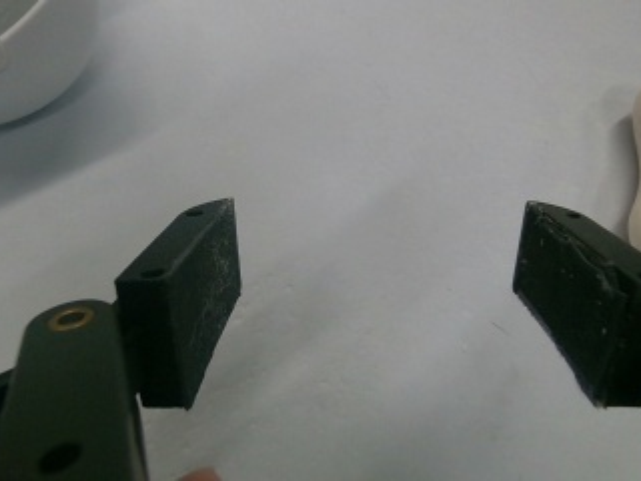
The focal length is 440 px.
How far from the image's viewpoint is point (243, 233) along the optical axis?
15.4cm

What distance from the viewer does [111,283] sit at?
0.142 metres

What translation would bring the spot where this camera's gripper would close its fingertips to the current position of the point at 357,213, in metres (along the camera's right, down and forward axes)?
(0.002, -0.005, 0.054)

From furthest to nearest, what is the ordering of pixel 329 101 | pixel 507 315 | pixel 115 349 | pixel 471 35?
1. pixel 471 35
2. pixel 329 101
3. pixel 507 315
4. pixel 115 349

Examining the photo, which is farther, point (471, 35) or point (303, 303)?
point (471, 35)

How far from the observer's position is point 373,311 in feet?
0.485

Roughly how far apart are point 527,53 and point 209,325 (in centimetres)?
20.1

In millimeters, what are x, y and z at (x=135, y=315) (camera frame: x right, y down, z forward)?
(-31, 13, 76)

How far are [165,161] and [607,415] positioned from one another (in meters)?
0.180

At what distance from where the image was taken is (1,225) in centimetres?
14.6

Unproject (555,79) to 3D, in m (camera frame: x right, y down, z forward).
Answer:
(0.113, -0.078, 0.201)

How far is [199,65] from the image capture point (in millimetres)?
180

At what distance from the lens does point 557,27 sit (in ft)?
0.706

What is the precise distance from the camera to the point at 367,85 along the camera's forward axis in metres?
0.186

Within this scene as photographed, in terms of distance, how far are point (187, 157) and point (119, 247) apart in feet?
0.132

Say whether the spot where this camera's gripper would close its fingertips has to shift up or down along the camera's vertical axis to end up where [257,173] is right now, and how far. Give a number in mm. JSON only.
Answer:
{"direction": "up", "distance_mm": 20}

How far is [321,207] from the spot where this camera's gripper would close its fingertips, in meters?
0.056

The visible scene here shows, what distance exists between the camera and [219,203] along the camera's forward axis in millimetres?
104

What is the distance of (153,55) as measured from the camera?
17.9 cm

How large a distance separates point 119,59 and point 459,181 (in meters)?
0.144

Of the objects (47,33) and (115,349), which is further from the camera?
(47,33)

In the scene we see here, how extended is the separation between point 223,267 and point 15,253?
0.085m

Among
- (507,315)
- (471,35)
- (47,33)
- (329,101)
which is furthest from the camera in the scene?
(471,35)

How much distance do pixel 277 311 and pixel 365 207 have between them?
51 mm

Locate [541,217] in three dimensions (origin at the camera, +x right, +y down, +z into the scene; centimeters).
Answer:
(5.1, -0.5, 9.6)

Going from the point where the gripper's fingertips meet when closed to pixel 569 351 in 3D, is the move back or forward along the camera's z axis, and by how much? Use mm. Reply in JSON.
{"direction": "back", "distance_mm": 22}

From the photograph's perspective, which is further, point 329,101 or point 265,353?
point 329,101
